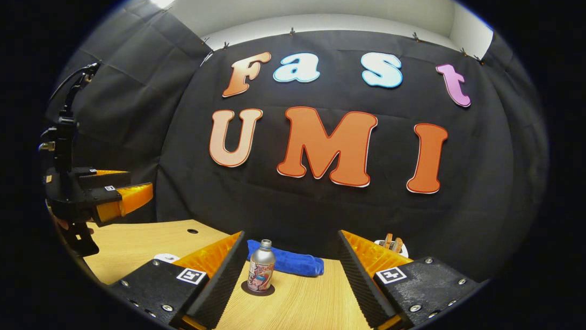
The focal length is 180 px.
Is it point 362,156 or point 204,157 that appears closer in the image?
point 362,156

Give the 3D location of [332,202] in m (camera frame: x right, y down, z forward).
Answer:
(0.145, 0.158, 0.602)

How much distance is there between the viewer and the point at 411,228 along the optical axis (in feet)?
1.648

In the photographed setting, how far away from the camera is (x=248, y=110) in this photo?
28.69 inches

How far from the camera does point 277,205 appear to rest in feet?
2.164

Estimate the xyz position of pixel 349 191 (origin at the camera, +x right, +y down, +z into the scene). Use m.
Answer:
(0.204, 0.109, 0.586)

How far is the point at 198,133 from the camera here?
2.601ft

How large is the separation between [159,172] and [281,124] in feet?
2.491

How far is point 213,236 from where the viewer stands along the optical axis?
2.142 feet

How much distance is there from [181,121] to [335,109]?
85.0 cm

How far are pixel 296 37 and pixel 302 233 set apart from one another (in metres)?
1.133

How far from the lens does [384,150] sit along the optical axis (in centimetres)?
55.6

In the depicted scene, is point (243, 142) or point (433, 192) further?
point (243, 142)

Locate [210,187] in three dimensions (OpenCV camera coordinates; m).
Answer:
(-0.393, 0.124, 0.750)

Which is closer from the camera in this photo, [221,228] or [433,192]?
[433,192]

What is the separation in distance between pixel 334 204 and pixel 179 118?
99.5 cm

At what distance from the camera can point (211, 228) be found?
0.735 m

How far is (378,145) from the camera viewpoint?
22.18 inches

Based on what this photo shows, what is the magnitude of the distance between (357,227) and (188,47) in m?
1.542

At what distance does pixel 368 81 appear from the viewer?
59.0 cm

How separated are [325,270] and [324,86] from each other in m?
0.835
